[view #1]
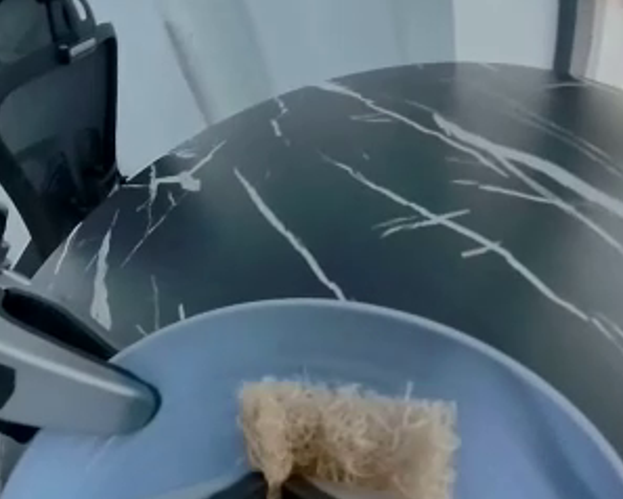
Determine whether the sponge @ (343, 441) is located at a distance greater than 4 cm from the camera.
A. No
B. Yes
B
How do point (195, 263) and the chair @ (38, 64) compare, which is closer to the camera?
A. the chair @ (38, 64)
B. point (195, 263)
B
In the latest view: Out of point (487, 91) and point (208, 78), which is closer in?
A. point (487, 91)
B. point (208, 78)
A
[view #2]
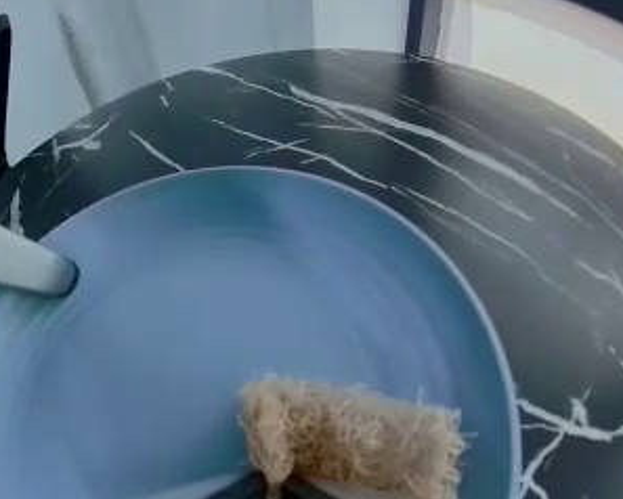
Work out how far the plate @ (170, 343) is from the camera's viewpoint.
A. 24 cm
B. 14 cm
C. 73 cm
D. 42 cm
B
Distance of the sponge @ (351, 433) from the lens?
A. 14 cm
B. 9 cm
B
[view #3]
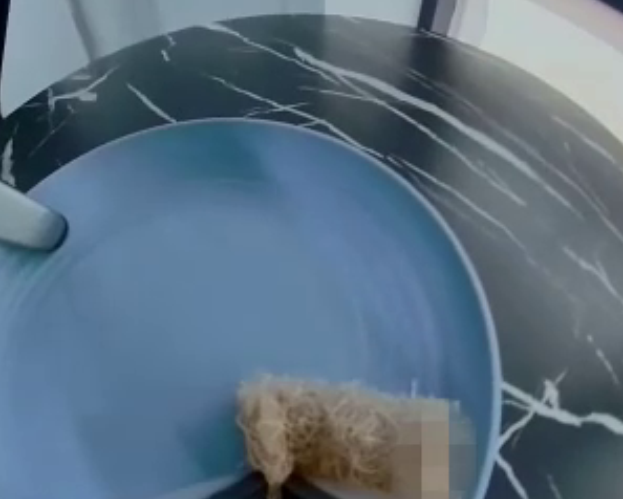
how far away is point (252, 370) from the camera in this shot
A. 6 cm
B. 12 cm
B
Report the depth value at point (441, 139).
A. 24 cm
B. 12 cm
A
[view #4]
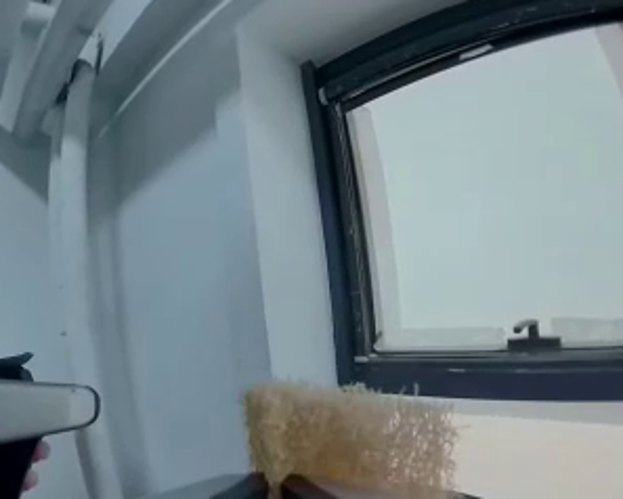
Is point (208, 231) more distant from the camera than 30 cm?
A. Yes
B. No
A
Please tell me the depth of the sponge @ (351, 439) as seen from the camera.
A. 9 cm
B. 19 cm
A
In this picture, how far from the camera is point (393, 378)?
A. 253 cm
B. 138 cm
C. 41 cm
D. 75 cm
D
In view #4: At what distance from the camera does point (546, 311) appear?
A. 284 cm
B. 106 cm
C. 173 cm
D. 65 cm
D
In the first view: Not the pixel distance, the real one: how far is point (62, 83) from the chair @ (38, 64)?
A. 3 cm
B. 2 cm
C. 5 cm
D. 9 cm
D
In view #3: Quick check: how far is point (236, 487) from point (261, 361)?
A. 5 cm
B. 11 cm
A
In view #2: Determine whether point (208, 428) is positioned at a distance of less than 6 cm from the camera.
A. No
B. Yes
A
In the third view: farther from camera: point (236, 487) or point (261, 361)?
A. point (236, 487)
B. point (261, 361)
B
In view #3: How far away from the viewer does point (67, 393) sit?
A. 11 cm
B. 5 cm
A
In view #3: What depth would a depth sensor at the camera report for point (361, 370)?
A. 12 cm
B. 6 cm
A
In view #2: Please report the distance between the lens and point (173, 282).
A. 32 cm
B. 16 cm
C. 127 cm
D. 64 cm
B
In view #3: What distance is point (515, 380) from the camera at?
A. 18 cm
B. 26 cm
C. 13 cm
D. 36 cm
C
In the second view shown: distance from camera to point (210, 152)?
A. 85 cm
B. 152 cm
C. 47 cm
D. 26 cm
D
